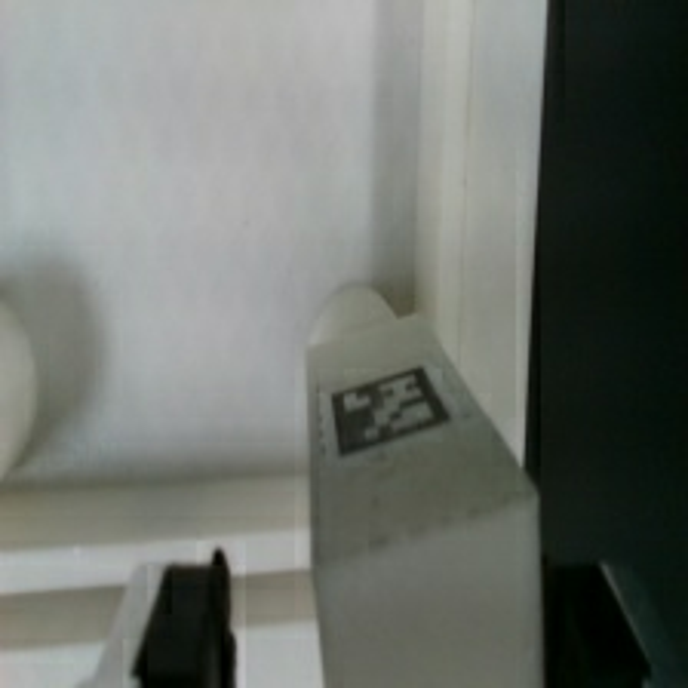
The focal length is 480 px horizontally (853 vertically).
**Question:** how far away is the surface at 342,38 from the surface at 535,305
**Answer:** ~81 mm

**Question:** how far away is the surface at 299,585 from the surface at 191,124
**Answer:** ~82 mm

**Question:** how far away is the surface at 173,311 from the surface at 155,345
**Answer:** ~8 mm

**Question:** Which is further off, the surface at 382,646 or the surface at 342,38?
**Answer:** The surface at 342,38 is further away.

